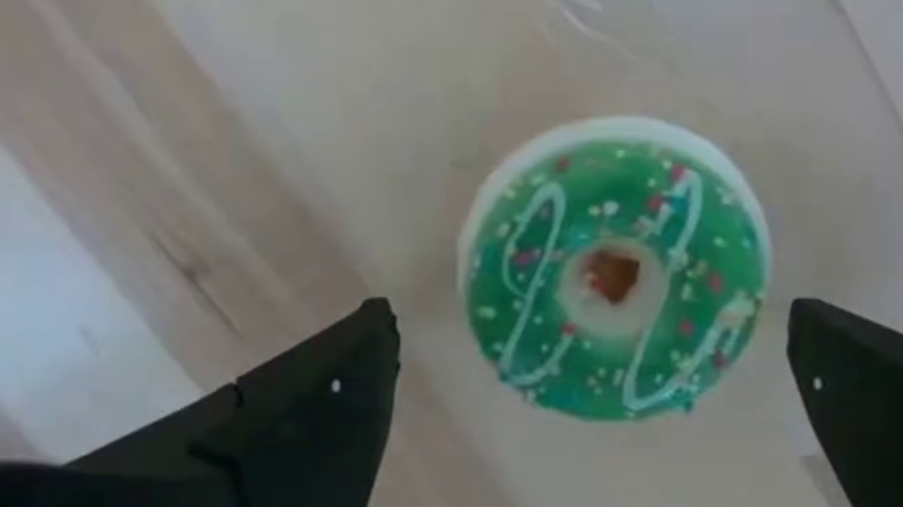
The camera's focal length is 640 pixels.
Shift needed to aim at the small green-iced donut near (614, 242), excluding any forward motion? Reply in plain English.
0.2 centimetres right and 1.8 centimetres up to line up with the small green-iced donut near (614, 242).

